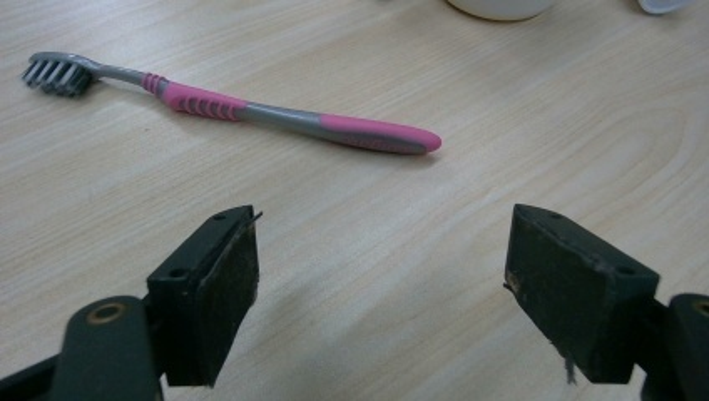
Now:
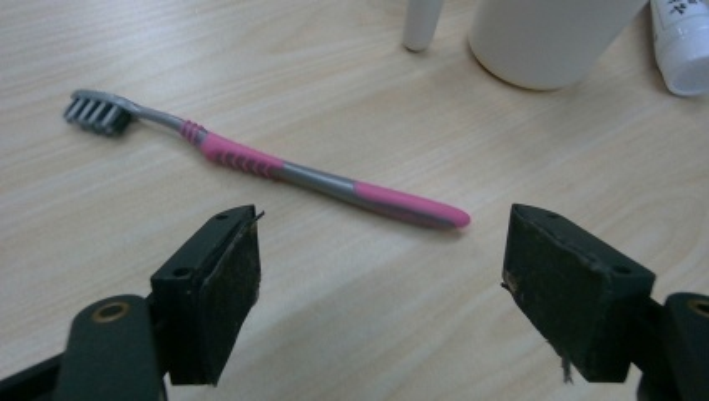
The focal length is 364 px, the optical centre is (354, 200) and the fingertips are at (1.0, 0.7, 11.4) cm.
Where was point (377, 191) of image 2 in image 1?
[343, 121]
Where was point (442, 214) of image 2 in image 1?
[412, 138]
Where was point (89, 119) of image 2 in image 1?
[48, 78]
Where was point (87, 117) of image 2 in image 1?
[46, 77]
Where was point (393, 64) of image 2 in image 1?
[359, 9]
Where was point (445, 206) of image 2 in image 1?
[415, 129]
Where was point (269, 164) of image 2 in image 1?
[232, 105]
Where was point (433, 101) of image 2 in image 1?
[400, 39]
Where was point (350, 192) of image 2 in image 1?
[316, 126]
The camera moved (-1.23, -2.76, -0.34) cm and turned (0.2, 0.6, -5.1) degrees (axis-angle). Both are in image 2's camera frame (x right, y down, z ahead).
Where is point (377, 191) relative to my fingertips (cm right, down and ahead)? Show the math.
Match in image 1: (343, 121)
Lens distortion: small
Without the rotation = (343, 121) rotated by (-0.2, -0.6, 5.1) degrees = (346, 121)
Disparity in y = 121 - 191 = -70 px
Pixels from centre = 121 - 200 = -79 px
Depth = (focal length · move down - pixels from centre · move ahead) / disparity = (364 · (-2.76) - (-79) · (-0.34)) / (-70) = (-1004.64 - 26.86) / (-70) = -1031.5 / (-70) = 14.7 cm
Right of the camera = (x - centre x) · depth / focal length = (377 - 354) · 14.7 / 364 = 0.9 cm
Down from the camera = (y - centre y) · depth / focal length = (191 - 200) · 14.7 / 364 = -0.4 cm
Offset = (right, down, depth) - fingertips = (0.9, -0.4, 14.7) - (1.0, 0.7, 11.4) = (-0.1, -1.1, 3.3) cm
Is that point where the fingertips would close? no
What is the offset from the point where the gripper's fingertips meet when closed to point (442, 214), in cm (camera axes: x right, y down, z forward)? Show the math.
Match in image 1: (412, 138)
Lens distortion: small
Without the rotation = (412, 138) rotated by (-0.2, -0.6, 5.1) degrees = (413, 145)
Disparity in y = 145 - 214 = -69 px
Pixels from centre = 145 - 200 = -55 px
Depth = (focal length · move down - pixels from centre · move ahead) / disparity = (364 · (-2.76) - (-55) · (-0.34)) / (-69) = (-1004.64 - 18.7) / (-69) = -1023.34 / (-69) = 14.8 cm
Right of the camera = (x - centre x) · depth / focal length = (442 - 354) · 14.8 / 364 = 3.6 cm
Down from the camera = (y - centre y) · depth / focal length = (214 - 200) · 14.8 / 364 = 0.6 cm
Offset = (right, down, depth) - fingertips = (3.6, 0.6, 14.8) - (1.0, 0.7, 11.4) = (2.6, -0.1, 3.4) cm
Is that point where the fingertips would close? no
